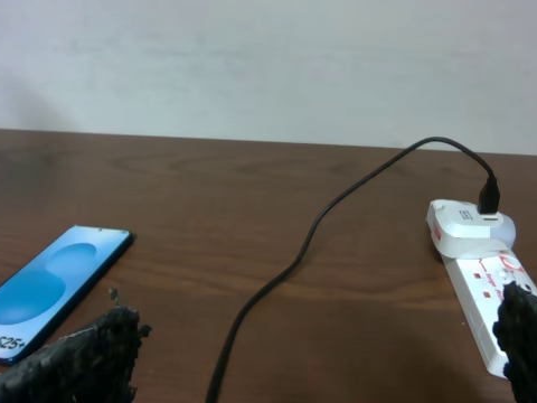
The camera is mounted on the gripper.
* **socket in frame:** YES
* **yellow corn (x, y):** not in frame
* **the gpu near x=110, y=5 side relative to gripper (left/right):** not in the image
